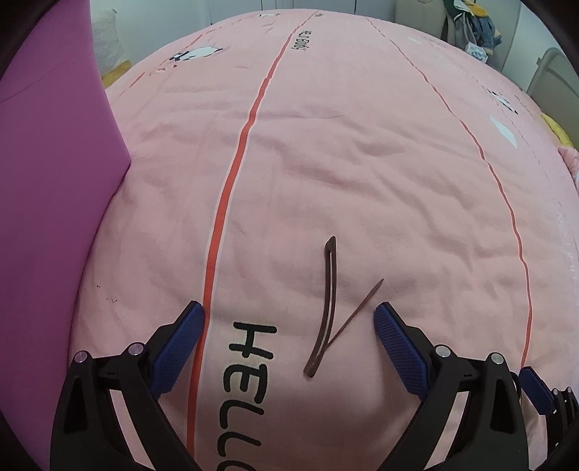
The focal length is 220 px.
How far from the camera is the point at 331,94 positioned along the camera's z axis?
18.8 cm

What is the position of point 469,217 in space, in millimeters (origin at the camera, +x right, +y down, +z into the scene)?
(138, -19, 129)

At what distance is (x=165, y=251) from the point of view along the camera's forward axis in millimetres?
118

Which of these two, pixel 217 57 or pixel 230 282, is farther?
pixel 217 57

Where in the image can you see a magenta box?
[54,163]

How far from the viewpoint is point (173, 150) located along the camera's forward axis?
15.3cm

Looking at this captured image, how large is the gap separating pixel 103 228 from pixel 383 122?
0.25 meters

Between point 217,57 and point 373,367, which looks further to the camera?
point 217,57

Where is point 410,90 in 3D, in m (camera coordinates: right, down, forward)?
(0.159, -0.201, 0.211)

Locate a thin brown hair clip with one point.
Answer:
(328, 312)

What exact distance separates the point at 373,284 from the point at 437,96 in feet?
1.00

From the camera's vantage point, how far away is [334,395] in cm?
8.7

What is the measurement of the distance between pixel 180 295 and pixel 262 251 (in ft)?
0.17

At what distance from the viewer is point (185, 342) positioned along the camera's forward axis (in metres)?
0.08

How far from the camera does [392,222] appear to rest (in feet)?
0.41

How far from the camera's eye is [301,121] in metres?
0.16

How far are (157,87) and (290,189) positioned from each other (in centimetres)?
27.5

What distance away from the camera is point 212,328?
0.10 m

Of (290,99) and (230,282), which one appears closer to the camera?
(230,282)

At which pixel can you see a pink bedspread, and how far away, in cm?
(362, 163), 14.6 cm
